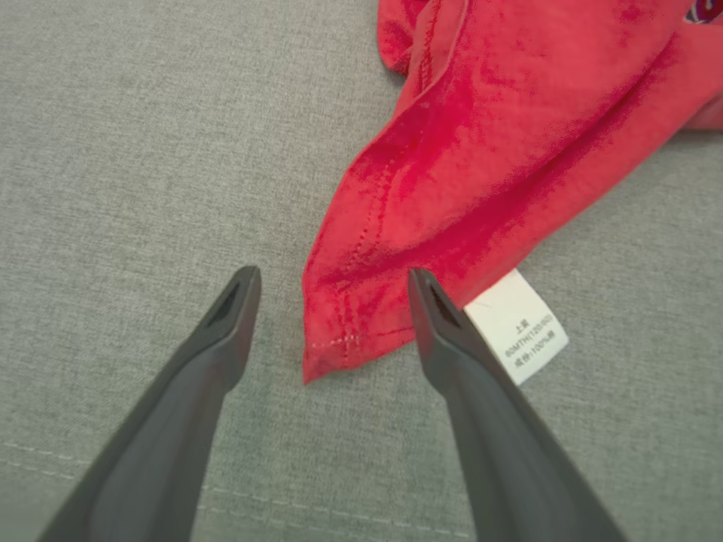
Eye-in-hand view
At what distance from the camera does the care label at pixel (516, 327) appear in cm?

13.2

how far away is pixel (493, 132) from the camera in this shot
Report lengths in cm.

12.5

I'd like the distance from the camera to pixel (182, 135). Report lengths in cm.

14.4

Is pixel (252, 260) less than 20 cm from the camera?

yes

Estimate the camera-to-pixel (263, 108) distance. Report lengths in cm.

15.5

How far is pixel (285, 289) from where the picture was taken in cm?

12.8

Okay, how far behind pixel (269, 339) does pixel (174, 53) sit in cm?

4.0

